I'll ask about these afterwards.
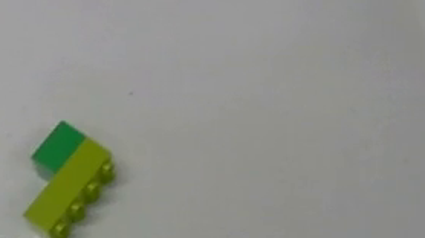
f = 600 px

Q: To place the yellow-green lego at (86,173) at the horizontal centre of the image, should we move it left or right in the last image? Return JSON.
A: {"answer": "right"}
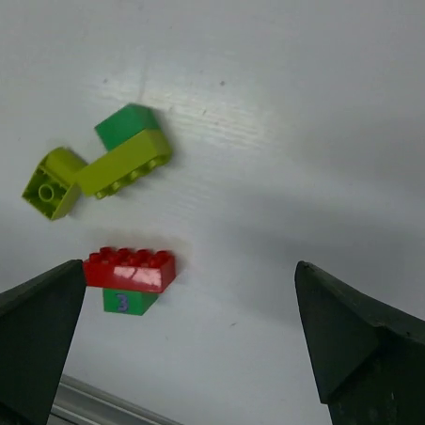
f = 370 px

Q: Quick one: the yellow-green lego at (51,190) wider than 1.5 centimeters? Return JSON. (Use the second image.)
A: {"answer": true}
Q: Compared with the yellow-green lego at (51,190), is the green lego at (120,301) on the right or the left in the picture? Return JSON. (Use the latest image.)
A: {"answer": "right"}
